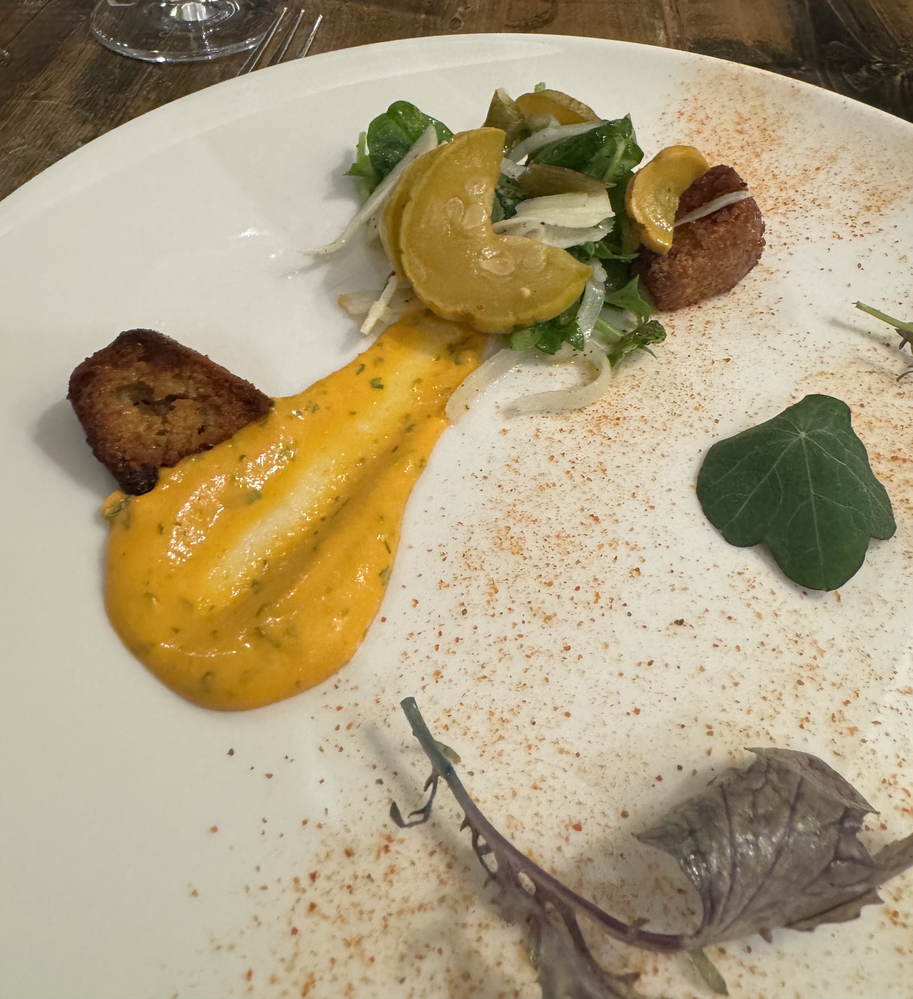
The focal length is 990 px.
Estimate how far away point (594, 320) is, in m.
0.262
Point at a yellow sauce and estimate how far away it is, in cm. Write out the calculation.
Location: (285, 528)
Edges: (153, 671), (462, 327)
Apparent span = √((462 - 153)² + (671 - 327)²) = 462 px
Actual span ≈ 10.3 cm
Distance from the camera = focal length × actual span / apparent span = 990 × 10.3 / 462 = 22.1 cm
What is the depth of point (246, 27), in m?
0.358
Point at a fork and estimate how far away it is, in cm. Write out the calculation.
Location: (283, 43)
Edges: (238, 73), (322, 14)
Apparent span = √((322 - 238)² + (73 - 14)²) = 103 px
Actual span ≈ 3.6 cm
Distance from the camera = focal length × actual span / apparent span = 990 × 3.6 / 103 = 34.6 cm
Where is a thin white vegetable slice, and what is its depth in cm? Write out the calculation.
Location: (379, 194)
Edges: (322, 256), (436, 132)
Apparent span = √((436 - 322)² + (256 - 132)²) = 168 px
Actual span ≈ 4.5 cm
Distance from the camera = focal length × actual span / apparent span = 990 × 4.5 / 168 = 26.5 cm
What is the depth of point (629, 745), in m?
0.202
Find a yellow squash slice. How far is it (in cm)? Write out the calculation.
Location: (473, 246)
Edges: (427, 164), (530, 324)
Apparent span = √((530 - 427)² + (324 - 164)²) = 190 px
Actual span ≈ 4.8 cm
Distance from the camera = focal length × actual span / apparent span = 990 × 4.8 / 190 = 25.0 cm
